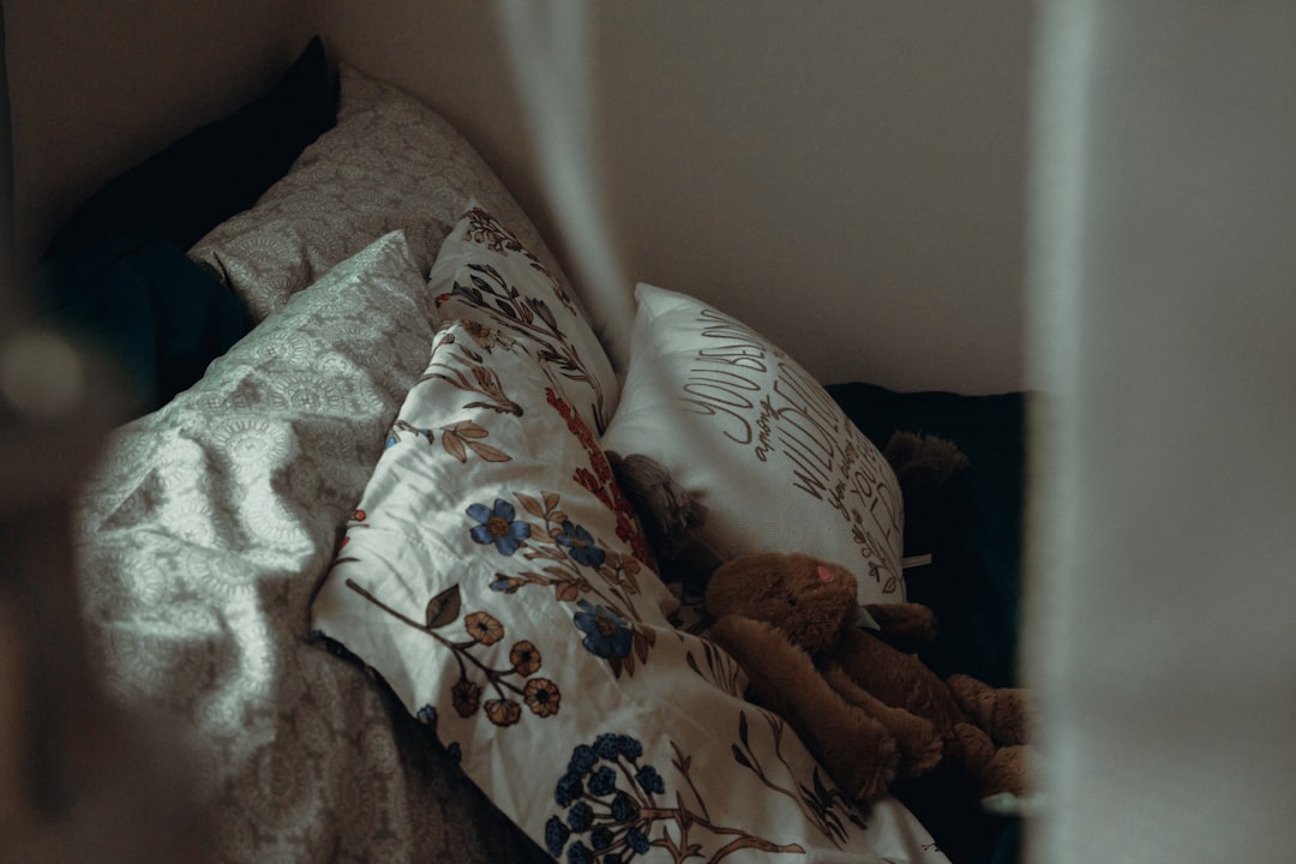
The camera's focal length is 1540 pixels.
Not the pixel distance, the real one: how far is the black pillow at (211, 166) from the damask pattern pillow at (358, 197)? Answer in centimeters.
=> Roughly 18.3cm.
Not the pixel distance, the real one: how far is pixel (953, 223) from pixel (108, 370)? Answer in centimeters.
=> Roughly 152.5cm.
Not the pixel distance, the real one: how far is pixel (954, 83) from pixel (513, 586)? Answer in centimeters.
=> Roughly 148.8cm.
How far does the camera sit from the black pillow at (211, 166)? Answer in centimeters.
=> Somewhere near 189.6cm.
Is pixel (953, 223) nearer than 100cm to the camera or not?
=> no
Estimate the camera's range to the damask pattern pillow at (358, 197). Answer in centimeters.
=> It's 196.3cm away.
